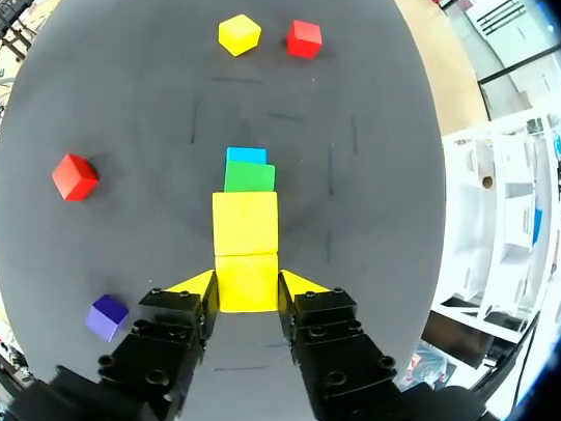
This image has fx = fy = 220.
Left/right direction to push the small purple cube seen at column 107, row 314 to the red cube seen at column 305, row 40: right.
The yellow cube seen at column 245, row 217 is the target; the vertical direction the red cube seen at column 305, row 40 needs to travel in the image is down.
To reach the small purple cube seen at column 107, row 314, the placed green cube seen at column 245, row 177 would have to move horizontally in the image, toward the left.
